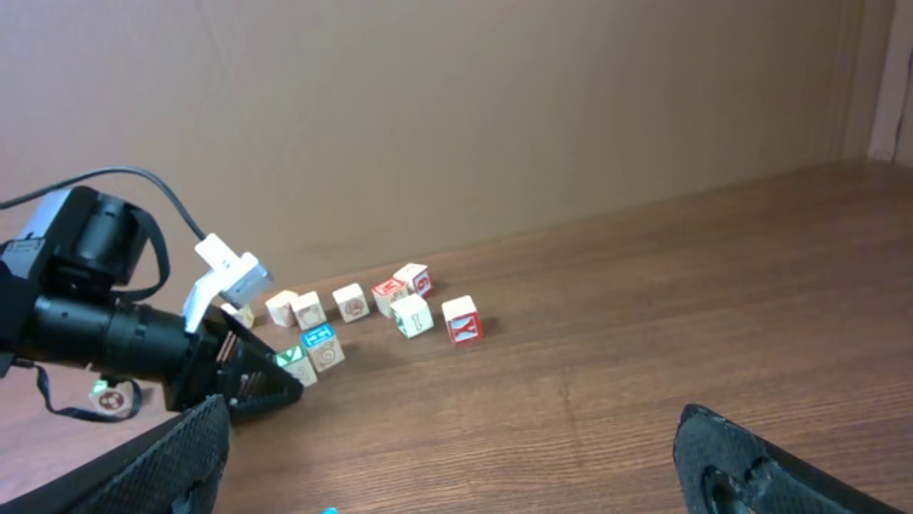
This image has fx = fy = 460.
So, are my fingers currently left of the pale wooden alphabet-cube tower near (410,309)?
Options: Yes | No
No
Is the pale wooden red-bordered cube near (461,314) past the 47 centimeters mark from the gripper's fingertips when measured in a straight line?
Options: Yes | No
No
